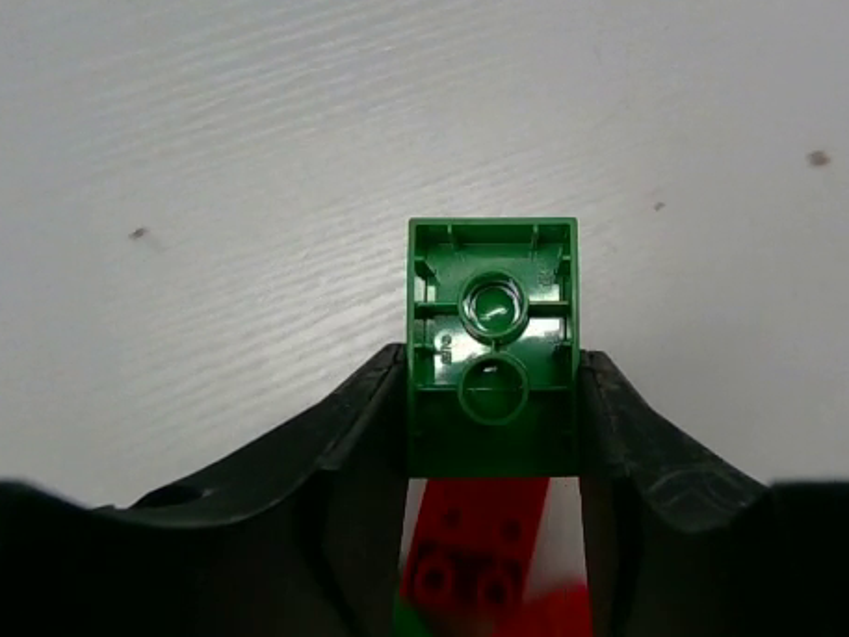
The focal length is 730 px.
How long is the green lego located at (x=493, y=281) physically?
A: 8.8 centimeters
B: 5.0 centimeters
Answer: B
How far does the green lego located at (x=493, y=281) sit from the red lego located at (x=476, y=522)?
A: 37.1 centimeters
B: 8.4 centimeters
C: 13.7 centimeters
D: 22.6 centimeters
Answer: B
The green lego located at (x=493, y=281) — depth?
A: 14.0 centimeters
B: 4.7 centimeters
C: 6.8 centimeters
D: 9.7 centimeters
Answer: A
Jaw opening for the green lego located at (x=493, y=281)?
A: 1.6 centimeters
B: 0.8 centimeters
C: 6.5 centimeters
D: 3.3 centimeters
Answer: D
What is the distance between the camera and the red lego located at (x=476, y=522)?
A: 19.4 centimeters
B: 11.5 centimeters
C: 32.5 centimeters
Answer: A
